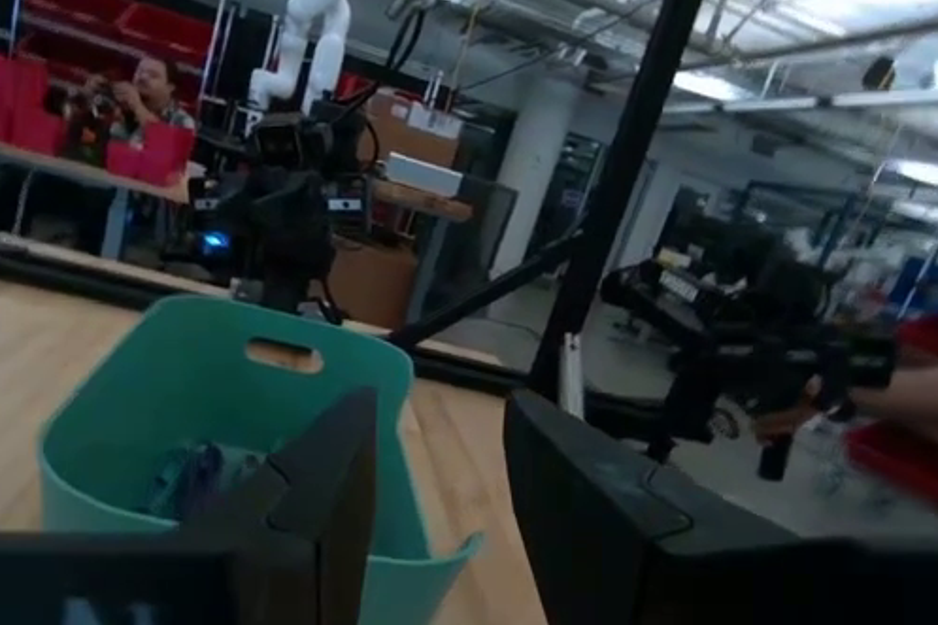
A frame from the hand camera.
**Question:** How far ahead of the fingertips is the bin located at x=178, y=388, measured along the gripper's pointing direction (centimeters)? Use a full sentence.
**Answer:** The forward offset of the bin located at x=178, y=388 from the gripper's fingertips along the gripper's pointing direction is 29.4 centimeters.

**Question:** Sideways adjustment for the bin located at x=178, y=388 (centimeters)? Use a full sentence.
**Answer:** The side offset from the fingertips to the bin located at x=178, y=388 works out to 16.6 centimeters left.

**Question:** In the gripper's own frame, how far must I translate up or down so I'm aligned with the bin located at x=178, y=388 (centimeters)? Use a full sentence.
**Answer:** In the tool frame, the vertical correction needed to align with the bin located at x=178, y=388 is 14.2 centimeters down.

